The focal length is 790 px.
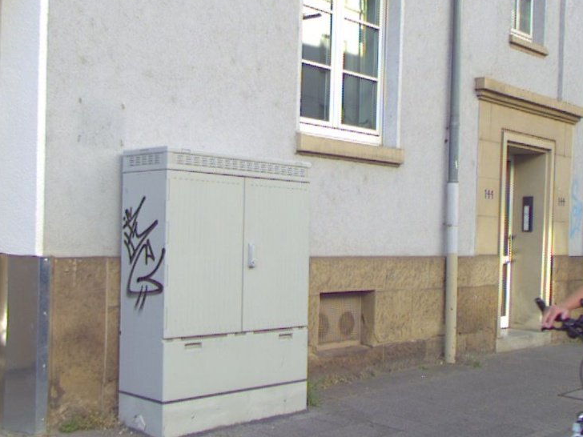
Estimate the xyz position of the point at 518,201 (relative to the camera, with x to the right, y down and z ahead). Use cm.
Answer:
(293, -21, 1055)

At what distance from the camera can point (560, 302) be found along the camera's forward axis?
351 cm

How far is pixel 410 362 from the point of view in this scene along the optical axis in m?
7.97

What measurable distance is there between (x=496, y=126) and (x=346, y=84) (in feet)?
6.72

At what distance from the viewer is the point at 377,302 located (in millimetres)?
7606

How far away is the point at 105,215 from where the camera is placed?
5.38 meters

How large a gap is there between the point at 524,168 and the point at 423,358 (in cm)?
351

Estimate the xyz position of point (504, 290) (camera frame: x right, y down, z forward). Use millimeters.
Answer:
(2453, 818, 9412)

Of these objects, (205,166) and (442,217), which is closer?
(205,166)

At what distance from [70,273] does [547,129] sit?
693 centimetres

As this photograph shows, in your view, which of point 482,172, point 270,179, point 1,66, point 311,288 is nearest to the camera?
point 1,66

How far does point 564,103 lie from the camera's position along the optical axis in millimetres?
10233

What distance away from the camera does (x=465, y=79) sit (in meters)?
8.77

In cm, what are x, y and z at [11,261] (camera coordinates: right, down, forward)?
(-183, 27, 508)

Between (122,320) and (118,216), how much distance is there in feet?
2.28

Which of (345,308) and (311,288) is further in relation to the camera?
(345,308)

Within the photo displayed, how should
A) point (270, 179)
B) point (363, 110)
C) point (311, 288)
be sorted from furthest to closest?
point (363, 110)
point (311, 288)
point (270, 179)

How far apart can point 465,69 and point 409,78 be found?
107 centimetres

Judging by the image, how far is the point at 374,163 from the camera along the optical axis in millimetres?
7571

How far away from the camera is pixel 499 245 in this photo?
365 inches

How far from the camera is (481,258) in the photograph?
29.4 feet

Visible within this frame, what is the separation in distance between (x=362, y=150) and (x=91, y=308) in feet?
10.3

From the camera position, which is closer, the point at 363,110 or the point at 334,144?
the point at 334,144
